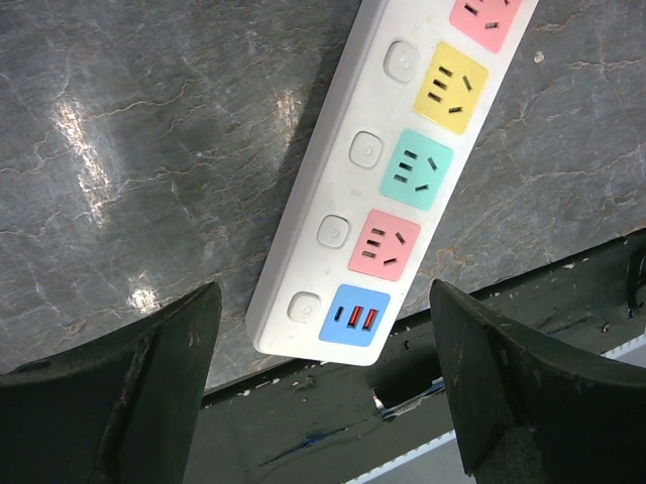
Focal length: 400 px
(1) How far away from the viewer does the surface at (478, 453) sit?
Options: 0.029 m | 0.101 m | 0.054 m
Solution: 0.101 m
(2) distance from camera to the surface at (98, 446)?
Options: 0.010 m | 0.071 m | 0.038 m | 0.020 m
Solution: 0.071 m
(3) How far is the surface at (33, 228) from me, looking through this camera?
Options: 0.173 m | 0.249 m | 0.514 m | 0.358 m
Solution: 0.173 m
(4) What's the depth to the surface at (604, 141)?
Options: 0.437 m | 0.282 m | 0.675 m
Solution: 0.282 m
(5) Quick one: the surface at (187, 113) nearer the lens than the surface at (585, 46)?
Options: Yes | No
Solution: Yes
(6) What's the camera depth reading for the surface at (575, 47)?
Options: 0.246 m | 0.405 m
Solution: 0.246 m
